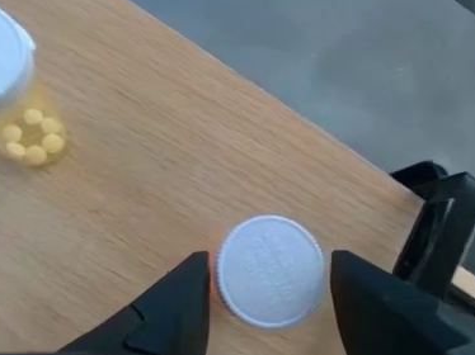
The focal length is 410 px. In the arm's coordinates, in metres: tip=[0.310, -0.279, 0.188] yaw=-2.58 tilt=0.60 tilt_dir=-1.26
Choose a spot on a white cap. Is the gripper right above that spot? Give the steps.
White cap: at (271, 254)
Going straight down, the gripper lands at: (277, 267)
Gap right in the picture ≈ -0.005 m
Gap up in the picture ≈ 0.003 m
Picture right, in the arm's axes = (cos(yaw), sin(yaw)) = (cos(-2.58), sin(-2.58)) = (-0.846, -0.533)
Picture up, in the arm's axes = (-sin(yaw), cos(yaw)) = (0.533, -0.846)
Move = gap right × picture right + gap up × picture up = -0.005 × (-0.846, -0.533) + 0.003 × (0.533, -0.846) = (0.006, 0.000) m
Target = tip + move = (0.310, -0.279) + (0.006, 0.000) = (0.316, -0.279) m
Length of the move = √(0.006² + 0.000²) = 0.006 m
Lined up (within 0.02 m)? 0.006 < 0.02, so yes
